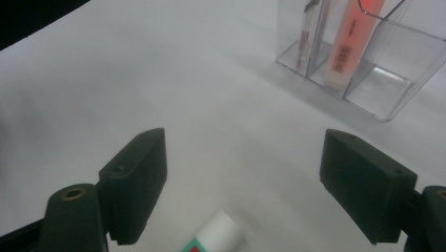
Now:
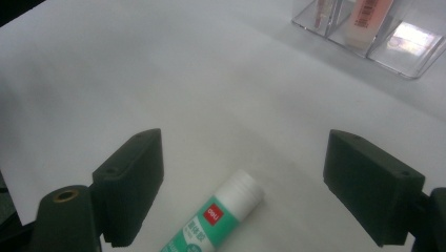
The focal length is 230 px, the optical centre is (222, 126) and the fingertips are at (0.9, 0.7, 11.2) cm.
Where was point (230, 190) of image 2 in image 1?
[212, 232]
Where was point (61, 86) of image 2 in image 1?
[51, 116]
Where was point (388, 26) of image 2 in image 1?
[363, 69]
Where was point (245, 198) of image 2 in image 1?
[226, 242]
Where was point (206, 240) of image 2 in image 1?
out of view
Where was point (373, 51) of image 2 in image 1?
[350, 93]
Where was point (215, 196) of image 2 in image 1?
[196, 239]
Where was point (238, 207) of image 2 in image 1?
[219, 250]
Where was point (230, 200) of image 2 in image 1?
[211, 243]
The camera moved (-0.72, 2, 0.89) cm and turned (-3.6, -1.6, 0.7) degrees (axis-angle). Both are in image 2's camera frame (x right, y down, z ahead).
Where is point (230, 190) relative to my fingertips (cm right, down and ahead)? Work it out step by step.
Match in image 1: (212, 232)
Lens distortion: small
Corrected for the turn = (212, 232) rotated by (3.6, 1.6, -0.7) degrees = (220, 215)
Shift in y = 215 - 190 = 25 px
Pixels from centre = 215 - 126 = 89 px
Depth = (focal length * move down - pixels from centre * move ahead) / shift = (230 * 2 - 89 * 0.89) / 25 = (460 - 79.21) / 25 = 380.79 / 25 = 15.2 cm
Right of the camera = (x - centre x) * depth / focal length = (230 - 222) * 15.2 / 230 = 0.5 cm
Down from the camera = (y - centre y) * depth / focal length = (190 - 126) * 15.2 / 230 = 4.2 cm
Offset = (right, down, depth) - fingertips = (0.5, 4.2, 15.2) - (0.9, 0.7, 11.2) = (-0.4, 3.5, 4.0) cm
If I closed now, would that point be between the fingertips? no
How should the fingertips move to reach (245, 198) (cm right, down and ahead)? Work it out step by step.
Match in image 1: (226, 242)
Lens distortion: small
Corrected for the turn = (226, 242) rotated by (3.6, 1.6, -0.7) degrees = (234, 224)
Shift in y = 224 - 198 = 26 px
Pixels from centre = 224 - 126 = 98 px
Depth = (focal length * move down - pixels from centre * move ahead) / shift = (230 * 2 - 98 * 0.89) / 26 = (460 - 87.22) / 26 = 372.78 / 26 = 14.3 cm
Right of the camera = (x - centre x) * depth / focal length = (245 - 222) * 14.3 / 230 = 1.4 cm
Down from the camera = (y - centre y) * depth / focal length = (198 - 126) * 14.3 / 230 = 4.5 cm
Offset = (right, down, depth) - fingertips = (1.4, 4.5, 14.3) - (0.9, 0.7, 11.2) = (0.5, 3.8, 3.1) cm
If I closed now, would that point be between the fingertips? no
